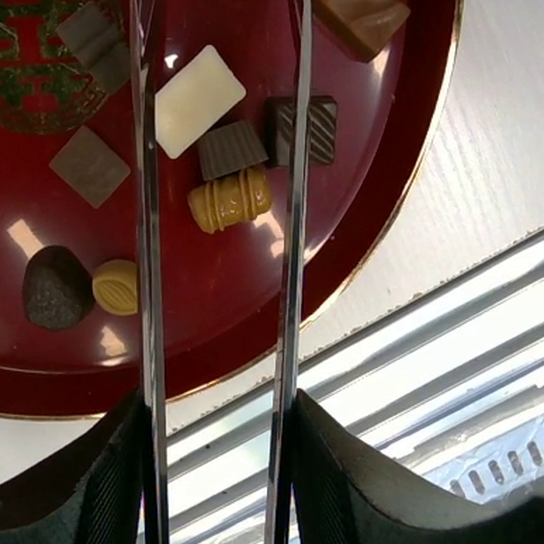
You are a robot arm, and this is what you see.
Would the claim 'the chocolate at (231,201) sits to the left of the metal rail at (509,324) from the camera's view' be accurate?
Yes.
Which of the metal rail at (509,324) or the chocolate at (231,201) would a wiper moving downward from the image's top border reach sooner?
The chocolate.
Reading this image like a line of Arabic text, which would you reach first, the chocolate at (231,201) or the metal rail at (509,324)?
The metal rail.
